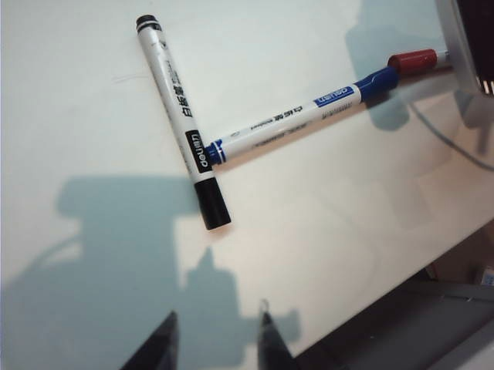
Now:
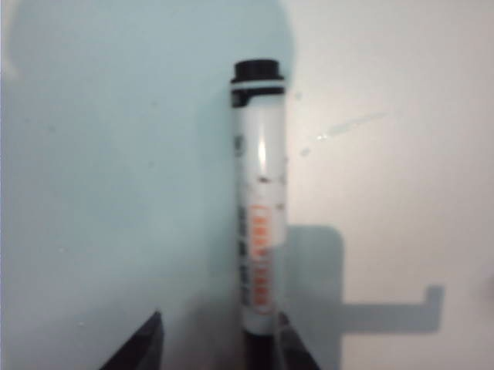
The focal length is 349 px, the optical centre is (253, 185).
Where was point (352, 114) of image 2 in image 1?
[127, 72]
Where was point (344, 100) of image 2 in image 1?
[124, 65]
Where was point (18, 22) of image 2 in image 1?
out of view
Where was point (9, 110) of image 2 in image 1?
out of view
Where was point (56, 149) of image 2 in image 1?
out of view
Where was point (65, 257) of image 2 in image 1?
out of view
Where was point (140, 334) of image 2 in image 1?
on the gripper
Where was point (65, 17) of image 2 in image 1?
out of view
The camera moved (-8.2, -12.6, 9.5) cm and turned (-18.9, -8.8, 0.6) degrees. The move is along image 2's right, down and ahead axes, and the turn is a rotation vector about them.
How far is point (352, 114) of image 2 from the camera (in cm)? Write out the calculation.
In image 1: (127, 72)
Lens distortion: small
Without the rotation = (127, 72) rotated by (18.9, 8.8, -0.6) degrees = (166, -65)
Shift in x = 166 - 352 = -186 px
Pixels from centre = 166 - 253 = -87 px
Depth = (focal length × move right - pixels from centre × move ahead) / shift = (349 × (-8.2) - (-87) × 9.5) / (-186) = (-2861.8 - (-826.5)) / (-186) = -2035.3 / (-186) = 10.9 cm
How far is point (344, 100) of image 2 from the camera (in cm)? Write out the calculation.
In image 1: (124, 65)
Lens distortion: small
Without the rotation = (124, 65) rotated by (18.9, 8.8, -0.6) degrees = (162, -74)
Shift in x = 162 - 344 = -182 px
Pixels from centre = 162 - 253 = -91 px
Depth = (focal length × move right - pixels from centre × move ahead) / shift = (349 × (-8.2) - (-91) × 9.5) / (-182) = (-2861.8 - (-864.5)) / (-182) = -1997.3 / (-182) = 11.0 cm
